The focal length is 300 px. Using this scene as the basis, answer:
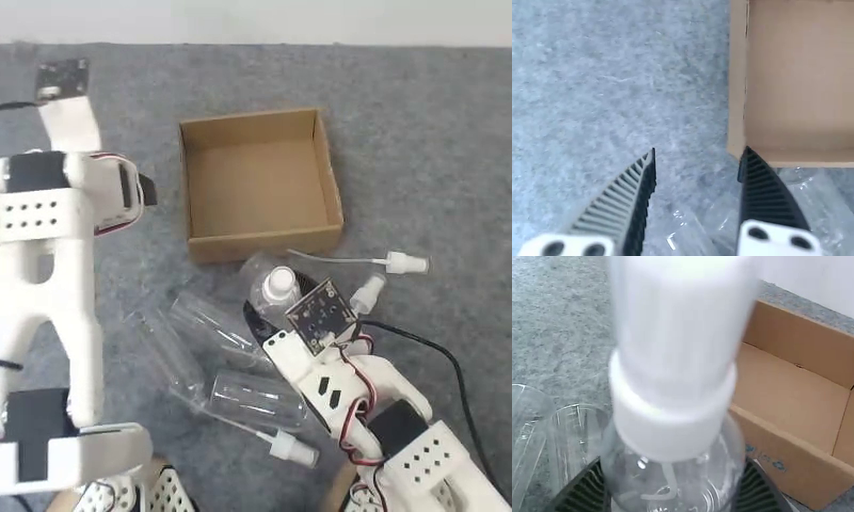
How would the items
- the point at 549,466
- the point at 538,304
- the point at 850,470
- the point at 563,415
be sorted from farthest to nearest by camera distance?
the point at 538,304 > the point at 563,415 > the point at 549,466 > the point at 850,470

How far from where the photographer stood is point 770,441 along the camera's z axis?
7.86 inches

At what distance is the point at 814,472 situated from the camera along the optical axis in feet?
0.629

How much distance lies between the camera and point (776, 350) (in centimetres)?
31.3

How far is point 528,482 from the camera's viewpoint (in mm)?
192

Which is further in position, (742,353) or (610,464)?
(742,353)

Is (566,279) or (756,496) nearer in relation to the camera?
(756,496)

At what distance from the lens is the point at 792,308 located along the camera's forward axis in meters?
0.399

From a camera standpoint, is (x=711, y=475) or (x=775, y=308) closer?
(x=711, y=475)

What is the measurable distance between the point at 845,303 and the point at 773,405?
0.235 m

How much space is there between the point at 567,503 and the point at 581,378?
0.189 m

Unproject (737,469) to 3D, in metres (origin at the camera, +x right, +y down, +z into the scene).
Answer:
(0.019, 0.030, 0.104)

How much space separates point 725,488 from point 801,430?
17.4cm

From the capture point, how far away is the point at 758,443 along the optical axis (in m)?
0.208

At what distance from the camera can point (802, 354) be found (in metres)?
0.302

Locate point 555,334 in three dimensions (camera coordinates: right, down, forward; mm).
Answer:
(-129, -51, 303)

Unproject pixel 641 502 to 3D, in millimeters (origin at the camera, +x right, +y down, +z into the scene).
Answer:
(-13, 39, 96)

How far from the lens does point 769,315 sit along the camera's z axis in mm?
299

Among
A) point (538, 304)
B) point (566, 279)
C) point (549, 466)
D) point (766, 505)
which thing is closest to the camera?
point (766, 505)

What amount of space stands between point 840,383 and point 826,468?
142 mm

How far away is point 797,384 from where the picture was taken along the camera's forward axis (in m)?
0.290

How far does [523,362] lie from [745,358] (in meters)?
0.211

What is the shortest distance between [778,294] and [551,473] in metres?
0.373
